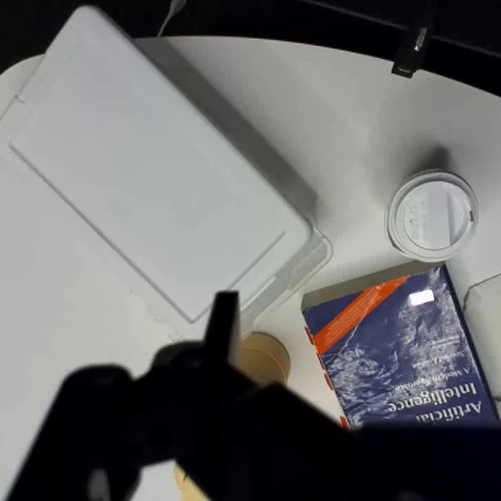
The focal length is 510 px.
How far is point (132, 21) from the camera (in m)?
1.354
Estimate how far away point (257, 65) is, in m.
0.623
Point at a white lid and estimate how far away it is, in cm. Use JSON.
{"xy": [431, 213], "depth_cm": 51.3}
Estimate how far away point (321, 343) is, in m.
0.675
